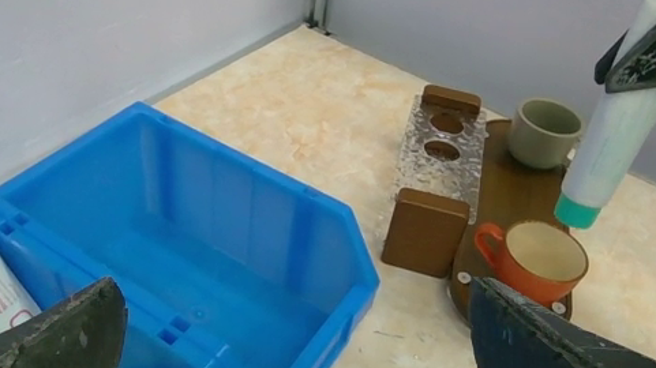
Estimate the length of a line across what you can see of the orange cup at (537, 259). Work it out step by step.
Physical span: about 8.2 cm
Edge pixels: (480, 225), (576, 282)
Span in pixels = sqrt((576 - 480)^2 + (282 - 225)^2) = 112 px
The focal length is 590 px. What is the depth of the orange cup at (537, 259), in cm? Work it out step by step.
Depth = focal length * physical span / span in pixels = 590 * 8.2 / 112 = 43.2 cm
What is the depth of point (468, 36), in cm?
78.6
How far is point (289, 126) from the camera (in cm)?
66.9
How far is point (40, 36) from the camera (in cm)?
56.2
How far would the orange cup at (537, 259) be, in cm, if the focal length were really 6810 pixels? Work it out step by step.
Depth = focal length * physical span / span in pixels = 6810 * 8.2 / 112 = 498.6 cm
